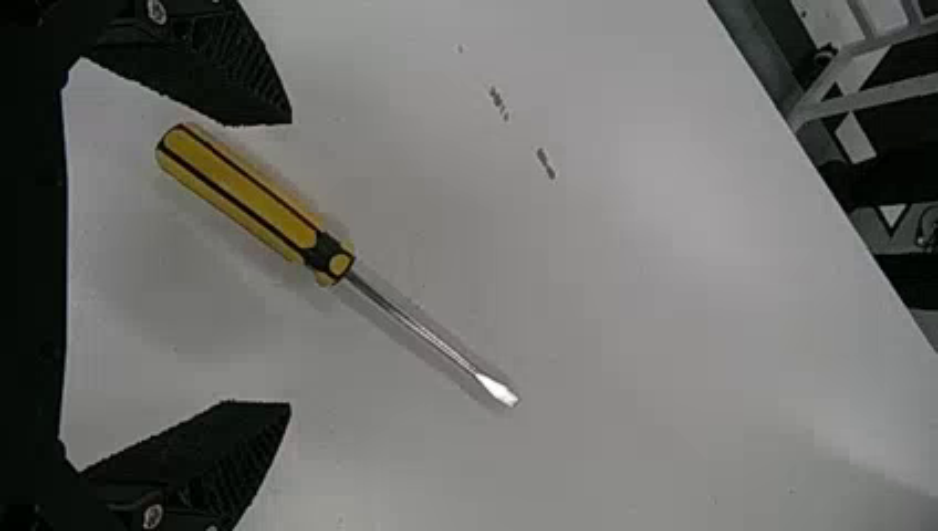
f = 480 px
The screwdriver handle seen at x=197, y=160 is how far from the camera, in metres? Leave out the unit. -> 0.164
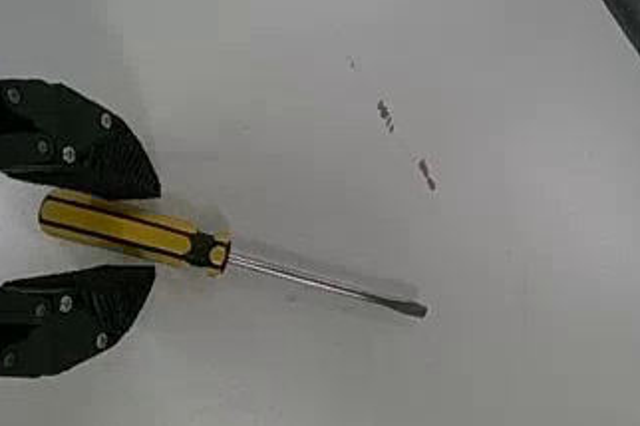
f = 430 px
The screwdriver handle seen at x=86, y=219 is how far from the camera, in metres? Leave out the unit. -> 0.169
